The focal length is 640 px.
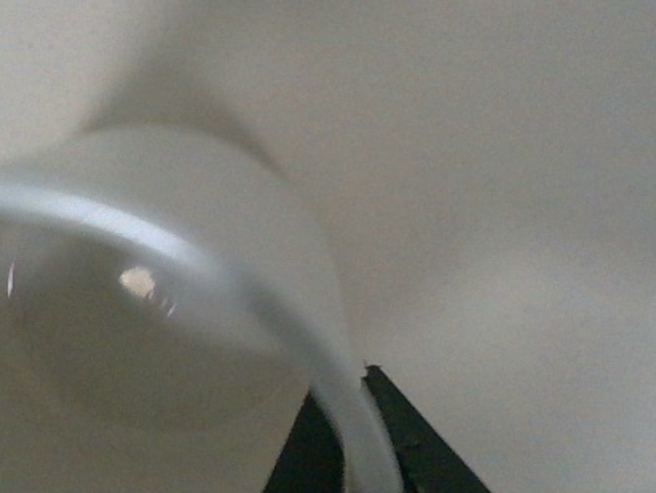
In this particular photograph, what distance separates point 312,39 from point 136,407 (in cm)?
9.6

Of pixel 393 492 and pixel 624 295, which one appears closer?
pixel 393 492

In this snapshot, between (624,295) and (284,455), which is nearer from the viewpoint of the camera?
(284,455)

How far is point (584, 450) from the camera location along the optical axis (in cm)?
16.5

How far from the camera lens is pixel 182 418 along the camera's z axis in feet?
0.492

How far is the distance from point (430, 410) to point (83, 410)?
0.085m

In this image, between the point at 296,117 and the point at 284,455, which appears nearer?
the point at 284,455

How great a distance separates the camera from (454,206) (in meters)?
0.152

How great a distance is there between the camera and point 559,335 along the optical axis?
0.159 metres

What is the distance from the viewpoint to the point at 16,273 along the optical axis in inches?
5.56

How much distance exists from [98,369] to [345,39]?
0.315ft

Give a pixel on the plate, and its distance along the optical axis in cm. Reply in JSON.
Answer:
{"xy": [525, 165], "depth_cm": 15.0}

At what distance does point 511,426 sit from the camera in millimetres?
164

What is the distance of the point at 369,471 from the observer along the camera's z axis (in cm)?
7.8

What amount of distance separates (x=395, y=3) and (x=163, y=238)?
96mm

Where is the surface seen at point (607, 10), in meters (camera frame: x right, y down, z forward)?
(0.061, -0.052, 0.144)

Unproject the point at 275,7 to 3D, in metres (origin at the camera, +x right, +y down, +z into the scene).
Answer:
(-0.012, -0.054, 0.141)

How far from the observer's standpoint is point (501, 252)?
0.155m
